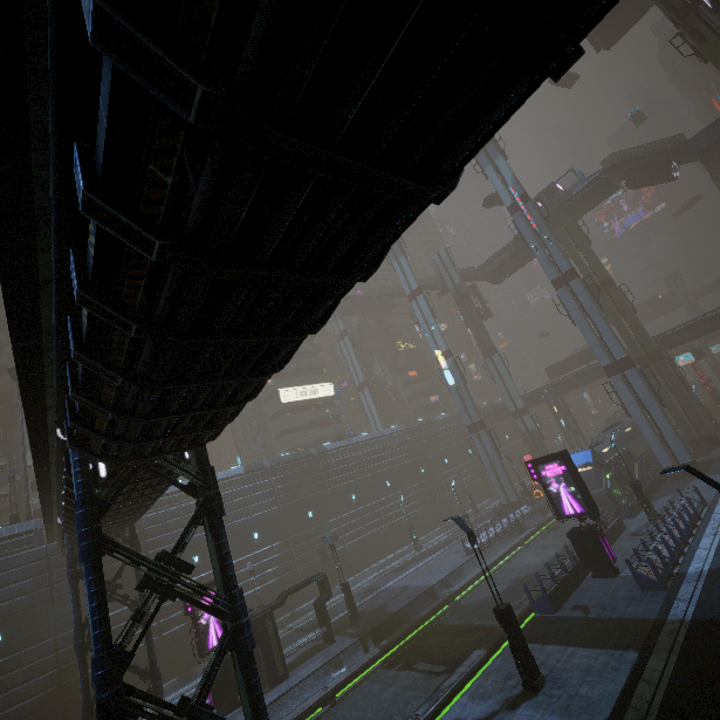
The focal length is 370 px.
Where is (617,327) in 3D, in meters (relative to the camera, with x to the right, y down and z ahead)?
(27.74, -3.49, 40.84)

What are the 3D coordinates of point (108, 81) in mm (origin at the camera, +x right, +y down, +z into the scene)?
(-1668, -1842, 2485)

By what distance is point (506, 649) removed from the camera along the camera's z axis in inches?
598

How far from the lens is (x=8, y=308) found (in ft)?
18.5

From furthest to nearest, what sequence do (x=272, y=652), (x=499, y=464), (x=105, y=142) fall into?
(x=499, y=464)
(x=272, y=652)
(x=105, y=142)

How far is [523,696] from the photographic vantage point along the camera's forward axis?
479 inches

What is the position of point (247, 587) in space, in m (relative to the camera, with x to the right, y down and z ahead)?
(-9.93, 20.07, 32.62)

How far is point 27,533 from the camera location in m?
26.7

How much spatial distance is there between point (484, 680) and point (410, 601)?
1214 cm

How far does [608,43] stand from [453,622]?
186 feet

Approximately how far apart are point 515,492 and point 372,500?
52.3ft

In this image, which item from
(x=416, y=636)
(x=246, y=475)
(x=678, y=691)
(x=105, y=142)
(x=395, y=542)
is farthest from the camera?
(x=395, y=542)

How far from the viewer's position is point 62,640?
24.9 m

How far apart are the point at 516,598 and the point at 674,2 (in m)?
42.9

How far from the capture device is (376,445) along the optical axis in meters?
49.1

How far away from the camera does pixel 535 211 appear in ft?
119

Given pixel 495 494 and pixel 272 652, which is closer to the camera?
pixel 272 652

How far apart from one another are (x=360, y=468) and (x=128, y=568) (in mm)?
24894

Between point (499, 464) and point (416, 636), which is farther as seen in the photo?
point (499, 464)

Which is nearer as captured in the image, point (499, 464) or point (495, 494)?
point (499, 464)

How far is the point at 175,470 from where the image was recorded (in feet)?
30.6

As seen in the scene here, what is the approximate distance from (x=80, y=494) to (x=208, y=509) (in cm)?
275

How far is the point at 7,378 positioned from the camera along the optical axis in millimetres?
41311
